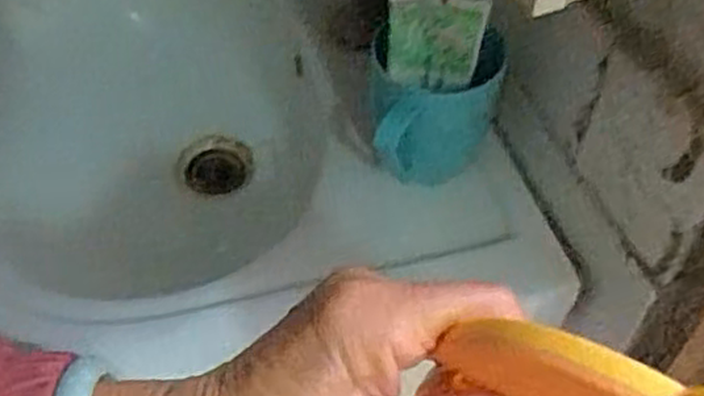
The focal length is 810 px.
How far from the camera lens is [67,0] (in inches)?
34.68

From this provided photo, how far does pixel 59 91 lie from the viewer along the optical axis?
3.283 feet

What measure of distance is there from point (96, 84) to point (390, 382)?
0.784 m

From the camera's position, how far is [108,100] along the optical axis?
3.152ft

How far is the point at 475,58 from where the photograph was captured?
53.3cm

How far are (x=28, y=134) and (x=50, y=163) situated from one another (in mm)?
50

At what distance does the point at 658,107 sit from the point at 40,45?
2.384 ft

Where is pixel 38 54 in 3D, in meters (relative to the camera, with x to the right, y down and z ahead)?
(-0.383, -0.176, 0.962)

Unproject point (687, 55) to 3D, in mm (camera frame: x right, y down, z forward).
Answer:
(168, -71, 438)

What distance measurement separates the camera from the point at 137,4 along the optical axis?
86.5 cm

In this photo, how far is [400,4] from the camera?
48.6 centimetres

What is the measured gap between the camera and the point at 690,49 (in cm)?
43.6

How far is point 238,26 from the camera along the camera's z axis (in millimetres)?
862

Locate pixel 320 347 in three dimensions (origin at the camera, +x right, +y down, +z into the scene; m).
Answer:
(-0.010, 0.046, 0.245)

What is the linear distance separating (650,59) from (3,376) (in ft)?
1.205

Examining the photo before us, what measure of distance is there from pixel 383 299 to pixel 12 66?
0.887 meters

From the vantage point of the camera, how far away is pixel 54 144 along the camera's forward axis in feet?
3.562
